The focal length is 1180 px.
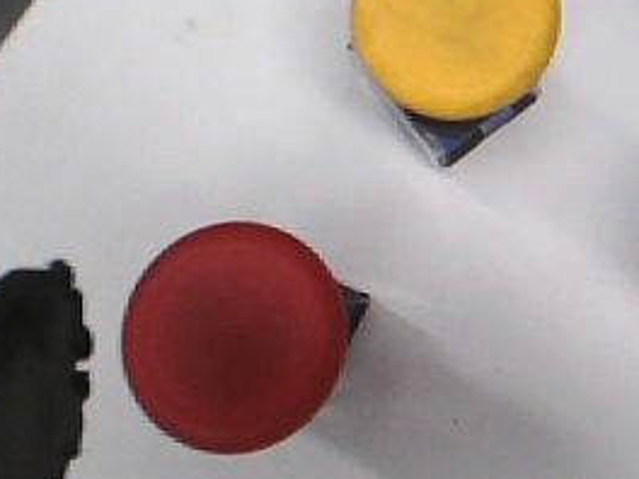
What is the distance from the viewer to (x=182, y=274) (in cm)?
20.8

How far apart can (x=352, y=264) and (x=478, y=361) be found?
0.036m

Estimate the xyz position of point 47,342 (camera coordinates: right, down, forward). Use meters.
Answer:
(-0.026, 0.009, 0.117)

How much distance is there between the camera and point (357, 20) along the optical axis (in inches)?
8.26

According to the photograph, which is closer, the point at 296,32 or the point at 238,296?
the point at 238,296

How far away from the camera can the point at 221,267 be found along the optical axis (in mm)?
207

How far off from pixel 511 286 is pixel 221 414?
9.6 centimetres

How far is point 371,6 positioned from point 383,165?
0.253 feet

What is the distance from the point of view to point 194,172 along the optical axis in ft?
0.929

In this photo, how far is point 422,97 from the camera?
20.7 centimetres

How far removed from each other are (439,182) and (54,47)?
98 mm

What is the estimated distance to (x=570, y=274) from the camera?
27.8 cm

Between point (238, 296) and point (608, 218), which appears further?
point (608, 218)

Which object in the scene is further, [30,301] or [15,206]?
[15,206]

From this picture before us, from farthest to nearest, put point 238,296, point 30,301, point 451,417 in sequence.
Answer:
1. point 451,417
2. point 238,296
3. point 30,301

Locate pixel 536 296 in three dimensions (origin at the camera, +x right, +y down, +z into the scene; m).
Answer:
(0.050, 0.013, 0.278)

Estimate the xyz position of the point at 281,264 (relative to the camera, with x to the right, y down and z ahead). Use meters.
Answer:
(-0.006, 0.004, 0.207)

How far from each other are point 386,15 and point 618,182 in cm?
9.6

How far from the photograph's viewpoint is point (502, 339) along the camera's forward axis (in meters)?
0.278

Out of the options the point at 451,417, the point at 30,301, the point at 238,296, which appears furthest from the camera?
the point at 451,417

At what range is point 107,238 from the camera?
11.16 inches

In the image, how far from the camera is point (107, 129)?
285 millimetres

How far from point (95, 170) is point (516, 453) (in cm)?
11.7
